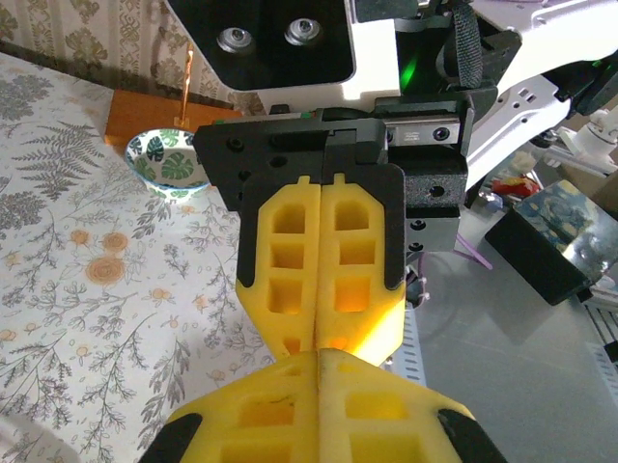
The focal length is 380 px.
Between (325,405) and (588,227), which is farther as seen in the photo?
(588,227)

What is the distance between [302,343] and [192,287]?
0.38 meters

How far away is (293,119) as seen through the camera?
0.447 feet

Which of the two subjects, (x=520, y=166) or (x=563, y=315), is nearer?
(x=563, y=315)

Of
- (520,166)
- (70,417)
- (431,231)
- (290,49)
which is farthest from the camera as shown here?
(520,166)

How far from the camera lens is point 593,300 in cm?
71.8

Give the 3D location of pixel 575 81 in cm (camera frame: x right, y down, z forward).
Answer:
(26.1, -15.0, 36.9)

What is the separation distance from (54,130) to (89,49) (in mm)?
209

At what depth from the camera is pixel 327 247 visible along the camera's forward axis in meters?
0.11

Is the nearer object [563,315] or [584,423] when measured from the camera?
[584,423]

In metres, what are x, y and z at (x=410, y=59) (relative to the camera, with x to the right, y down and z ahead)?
(0.056, -0.099, 0.213)

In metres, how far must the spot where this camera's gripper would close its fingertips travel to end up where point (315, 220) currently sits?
0.04

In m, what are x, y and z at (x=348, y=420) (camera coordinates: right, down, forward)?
(0.006, 0.031, 0.062)

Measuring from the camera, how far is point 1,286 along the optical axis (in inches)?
14.94

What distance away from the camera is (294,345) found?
0.349 feet

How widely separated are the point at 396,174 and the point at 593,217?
797mm

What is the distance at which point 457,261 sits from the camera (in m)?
0.66

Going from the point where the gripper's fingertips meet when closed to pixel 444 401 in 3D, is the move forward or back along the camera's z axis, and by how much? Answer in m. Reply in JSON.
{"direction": "back", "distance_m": 0.027}

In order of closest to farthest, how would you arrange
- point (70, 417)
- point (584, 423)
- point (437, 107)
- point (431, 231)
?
point (437, 107), point (431, 231), point (70, 417), point (584, 423)

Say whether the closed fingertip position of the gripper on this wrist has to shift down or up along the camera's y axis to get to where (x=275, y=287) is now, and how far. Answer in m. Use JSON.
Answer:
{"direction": "up", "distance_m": 0.017}

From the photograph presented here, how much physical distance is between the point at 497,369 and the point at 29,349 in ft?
1.87

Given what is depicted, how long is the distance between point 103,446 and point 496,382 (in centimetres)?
48.2

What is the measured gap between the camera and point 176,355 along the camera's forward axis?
396 mm

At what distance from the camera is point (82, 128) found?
1.818ft

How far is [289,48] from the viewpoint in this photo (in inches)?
4.10

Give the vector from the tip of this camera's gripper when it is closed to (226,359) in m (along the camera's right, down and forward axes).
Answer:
(-0.096, 0.106, 0.319)

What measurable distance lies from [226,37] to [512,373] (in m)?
0.60
